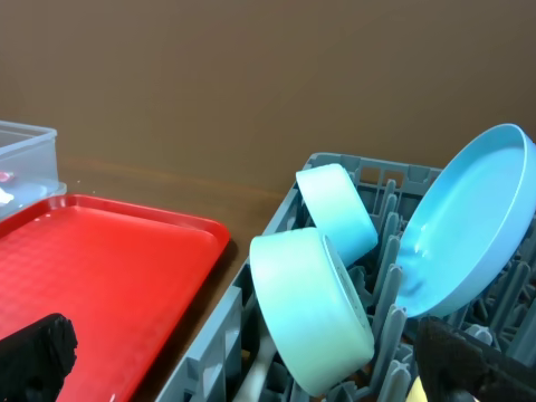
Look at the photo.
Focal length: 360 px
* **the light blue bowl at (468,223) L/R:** right
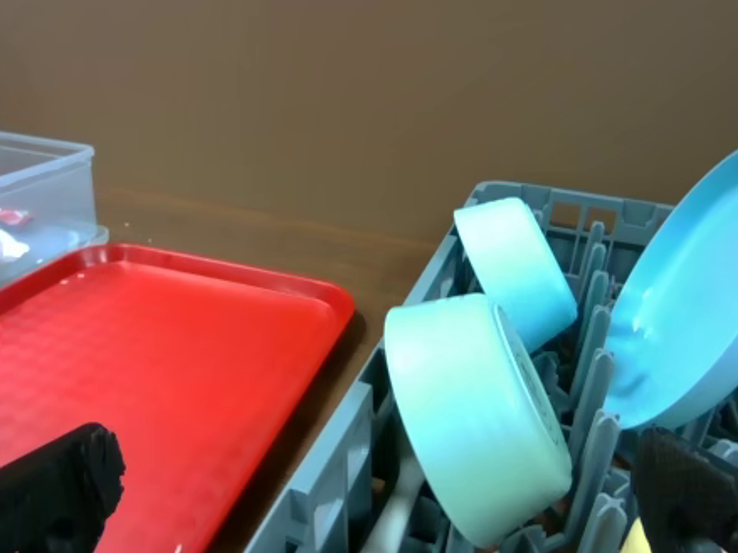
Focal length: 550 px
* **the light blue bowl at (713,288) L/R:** right
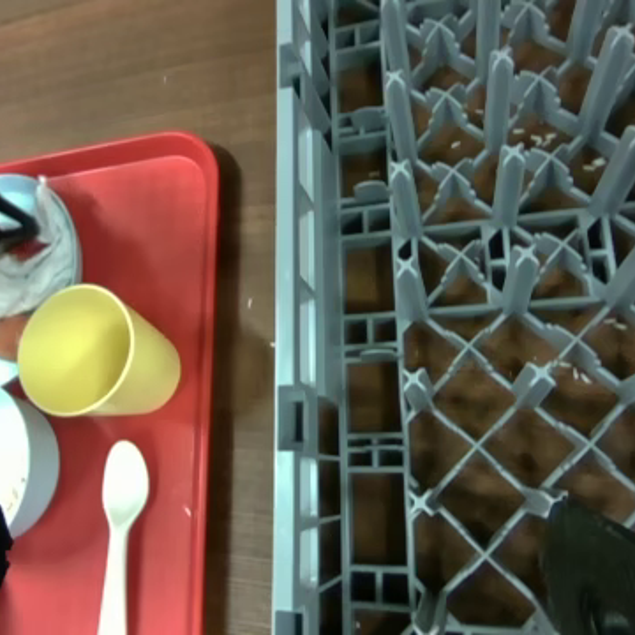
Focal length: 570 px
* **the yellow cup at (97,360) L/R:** left
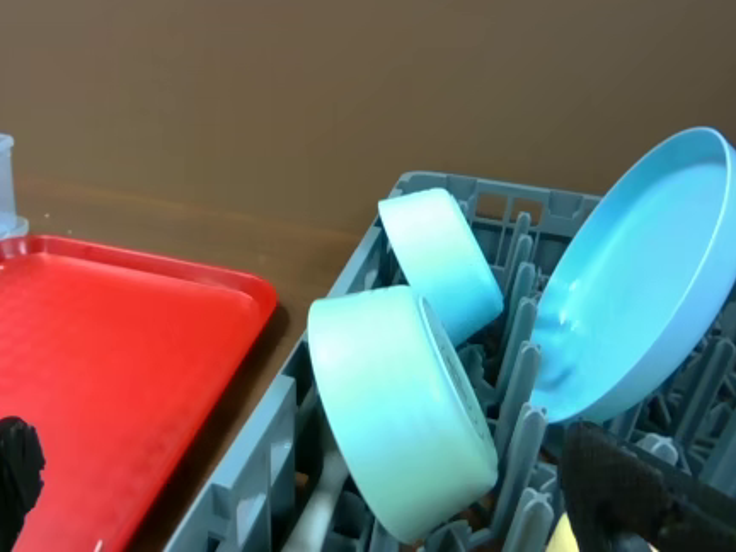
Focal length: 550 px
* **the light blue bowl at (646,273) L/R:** right
